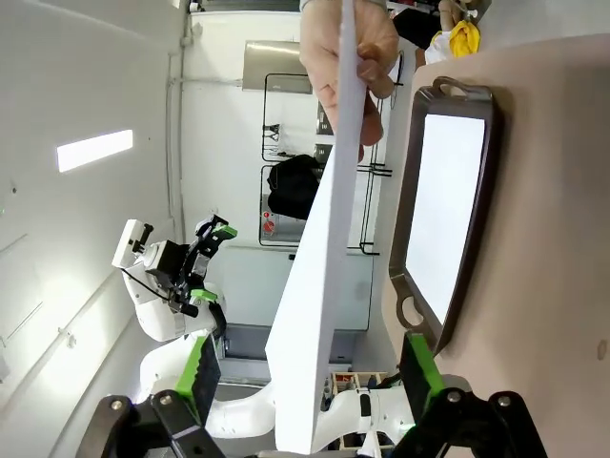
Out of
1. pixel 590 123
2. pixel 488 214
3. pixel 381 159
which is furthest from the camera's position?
pixel 381 159

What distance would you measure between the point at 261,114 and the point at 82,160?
2265 millimetres

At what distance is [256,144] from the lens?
400.9 centimetres

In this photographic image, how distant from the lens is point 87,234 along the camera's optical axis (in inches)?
88.86

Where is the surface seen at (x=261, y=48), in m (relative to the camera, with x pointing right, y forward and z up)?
(-0.526, 3.560, 2.219)

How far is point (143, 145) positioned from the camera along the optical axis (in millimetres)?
3166

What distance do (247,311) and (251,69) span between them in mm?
3344

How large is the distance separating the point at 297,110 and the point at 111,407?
4.071m

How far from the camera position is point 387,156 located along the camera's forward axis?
4.017 m

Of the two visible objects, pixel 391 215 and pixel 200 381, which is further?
pixel 391 215

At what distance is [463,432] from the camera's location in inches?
3.28

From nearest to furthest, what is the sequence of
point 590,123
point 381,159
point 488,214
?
point 590,123
point 488,214
point 381,159

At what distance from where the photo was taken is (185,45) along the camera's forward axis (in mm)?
3514

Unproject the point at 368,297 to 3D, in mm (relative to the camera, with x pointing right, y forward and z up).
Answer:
(856, 4680, -813)

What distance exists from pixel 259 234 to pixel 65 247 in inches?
106.83

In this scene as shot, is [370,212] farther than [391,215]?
Yes

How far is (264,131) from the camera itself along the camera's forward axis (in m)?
3.933

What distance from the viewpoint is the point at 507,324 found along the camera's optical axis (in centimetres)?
32.2

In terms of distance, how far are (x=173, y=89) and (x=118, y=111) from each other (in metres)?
1.204

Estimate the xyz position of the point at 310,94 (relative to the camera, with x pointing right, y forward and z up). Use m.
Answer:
(0.041, 3.774, 1.675)

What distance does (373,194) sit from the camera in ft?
14.022

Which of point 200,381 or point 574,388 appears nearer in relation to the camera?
point 200,381

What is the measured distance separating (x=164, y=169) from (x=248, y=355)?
331.7 cm
